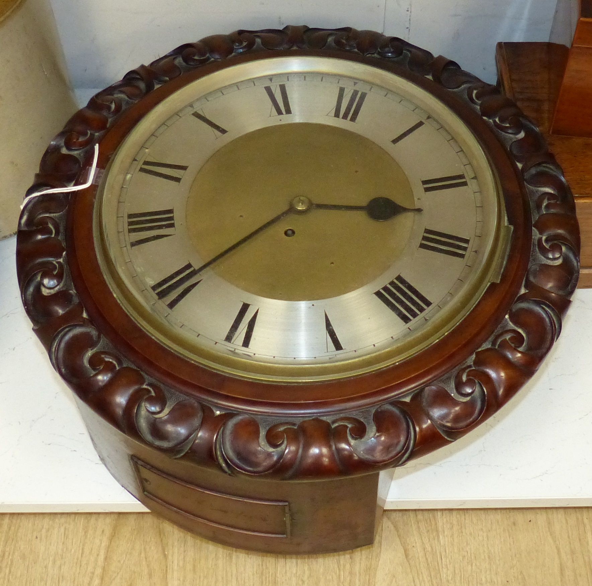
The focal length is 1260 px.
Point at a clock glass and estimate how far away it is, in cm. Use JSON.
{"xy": [299, 219], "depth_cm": 105.4}
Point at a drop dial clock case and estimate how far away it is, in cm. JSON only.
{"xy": [294, 275], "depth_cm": 101.9}
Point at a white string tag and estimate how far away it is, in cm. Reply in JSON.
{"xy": [67, 188], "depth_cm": 105.0}
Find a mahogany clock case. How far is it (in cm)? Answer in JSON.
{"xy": [253, 411], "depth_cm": 95.7}
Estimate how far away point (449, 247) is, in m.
1.028
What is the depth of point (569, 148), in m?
1.135
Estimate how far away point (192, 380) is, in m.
0.964
